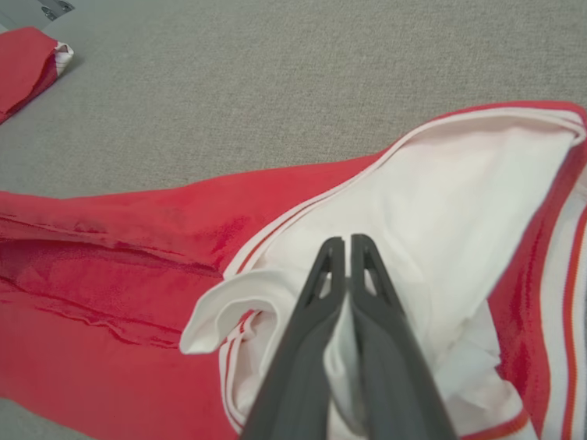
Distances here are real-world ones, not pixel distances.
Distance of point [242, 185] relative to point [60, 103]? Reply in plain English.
28.2 centimetres
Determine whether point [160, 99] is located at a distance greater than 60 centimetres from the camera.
nope
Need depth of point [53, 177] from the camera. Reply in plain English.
Maybe 34.5 centimetres.
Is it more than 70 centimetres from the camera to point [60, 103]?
nope
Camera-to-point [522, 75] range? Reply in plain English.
Estimated at 18.1 centimetres.
